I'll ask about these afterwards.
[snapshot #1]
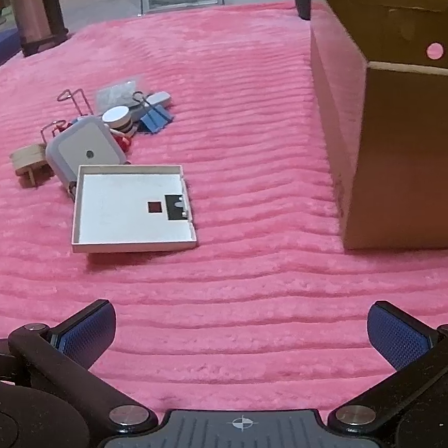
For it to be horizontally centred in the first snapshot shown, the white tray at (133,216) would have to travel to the right.
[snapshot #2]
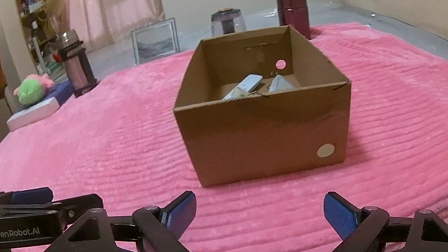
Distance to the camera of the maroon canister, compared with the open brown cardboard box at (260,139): farther.
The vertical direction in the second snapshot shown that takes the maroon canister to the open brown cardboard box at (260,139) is down.
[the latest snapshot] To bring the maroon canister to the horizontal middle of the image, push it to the left.
